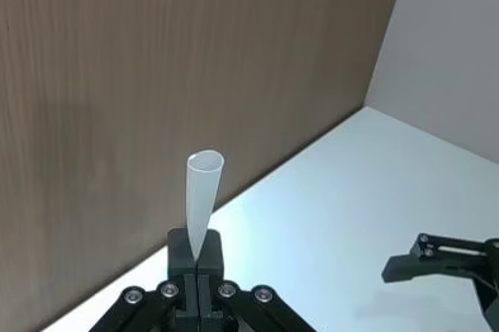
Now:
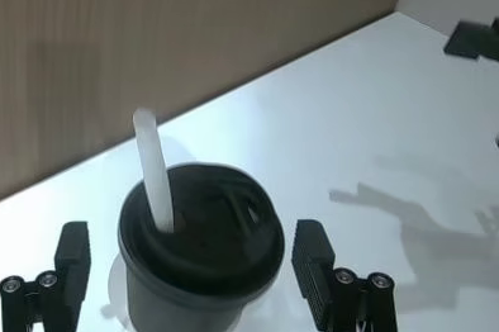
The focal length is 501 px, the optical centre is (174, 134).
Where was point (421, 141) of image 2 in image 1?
[395, 236]
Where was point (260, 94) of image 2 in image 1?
[248, 204]
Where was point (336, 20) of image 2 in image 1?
[311, 127]
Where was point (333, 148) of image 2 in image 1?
[316, 252]
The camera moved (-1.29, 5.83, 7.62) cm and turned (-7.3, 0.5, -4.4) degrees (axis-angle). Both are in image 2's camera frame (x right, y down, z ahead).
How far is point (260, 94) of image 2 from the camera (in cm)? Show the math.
Match in image 1: (248, 204)
Lens distortion: small
With the camera's turn undone = (248, 204) rotated by (7.3, -0.5, 4.4) degrees = (240, 145)
Shift in y = 145 - 94 = 51 px
Pixels from centre = 145 - 134 = 11 px
Depth = (focal length * move down - pixels from centre * move ahead) / shift = (501 * 5.83 - 11 * 7.62) / 51 = (2920.83 - 83.82) / 51 = 2837.01 / 51 = 55.6 cm
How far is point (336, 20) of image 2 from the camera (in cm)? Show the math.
Match in image 1: (311, 127)
Lens distortion: small
With the camera's turn undone = (311, 127) rotated by (7.3, -0.5, 4.4) degrees = (310, 73)
Shift in y = 73 - 20 = 53 px
Pixels from centre = 73 - 134 = -61 px
Depth = (focal length * move down - pixels from centre * move ahead) / shift = (501 * 5.83 - (-61) * 7.62) / 53 = (2920.83 - (-464.82)) / 53 = 3385.65 / 53 = 63.9 cm
